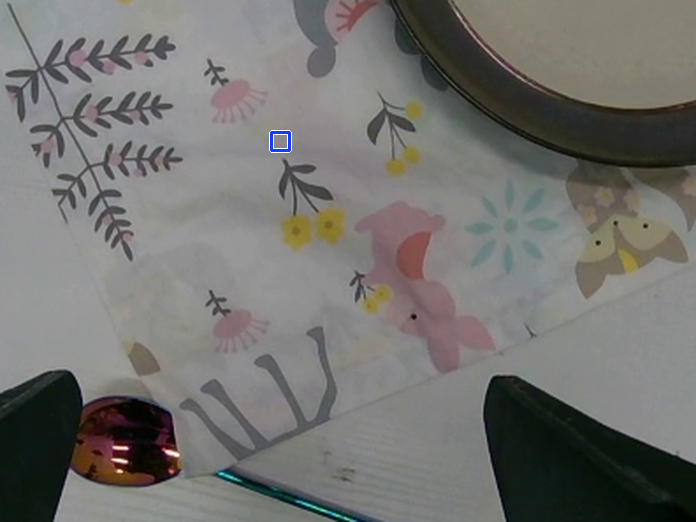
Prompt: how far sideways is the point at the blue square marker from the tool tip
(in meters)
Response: left by 0.007

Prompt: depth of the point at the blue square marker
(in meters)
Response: 0.293

